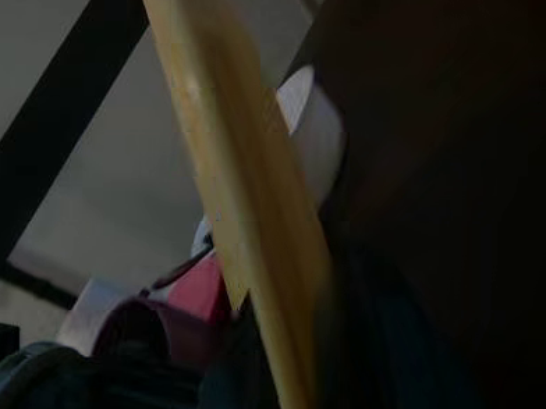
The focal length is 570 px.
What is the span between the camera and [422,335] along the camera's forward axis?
7.4cm

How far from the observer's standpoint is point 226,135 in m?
0.07

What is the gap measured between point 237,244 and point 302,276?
0.043ft

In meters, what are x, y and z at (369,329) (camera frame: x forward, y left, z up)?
(0.076, -0.013, -0.017)

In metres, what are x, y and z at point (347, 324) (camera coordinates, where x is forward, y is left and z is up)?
(0.081, -0.011, -0.017)

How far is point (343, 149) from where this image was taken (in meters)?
0.40

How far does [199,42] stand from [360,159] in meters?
0.33

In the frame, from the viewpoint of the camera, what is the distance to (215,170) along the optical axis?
0.224 feet

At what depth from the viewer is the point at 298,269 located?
77 millimetres

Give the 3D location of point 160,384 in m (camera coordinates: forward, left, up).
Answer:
(0.200, 0.040, -0.064)

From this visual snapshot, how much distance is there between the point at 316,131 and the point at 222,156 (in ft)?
1.03

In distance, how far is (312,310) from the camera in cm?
7.6

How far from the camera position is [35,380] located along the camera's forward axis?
0.20 meters

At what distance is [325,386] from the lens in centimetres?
7.2

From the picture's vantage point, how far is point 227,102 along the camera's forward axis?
0.07m
